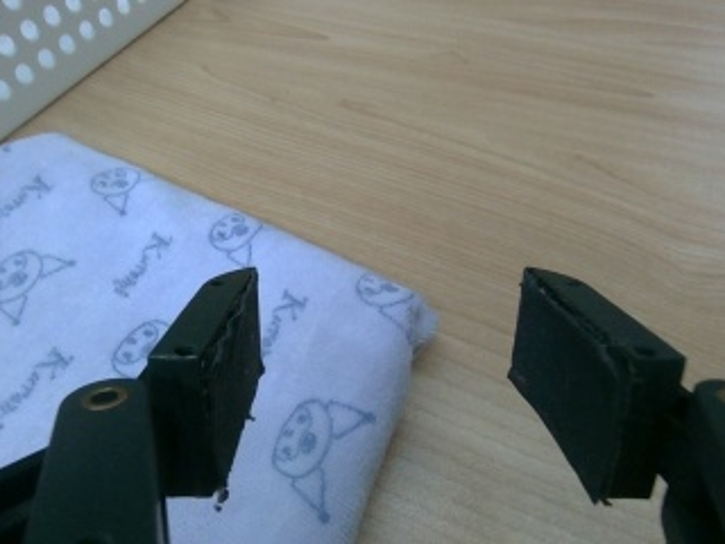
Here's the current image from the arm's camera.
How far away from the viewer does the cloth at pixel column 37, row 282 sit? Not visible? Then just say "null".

16.2 cm

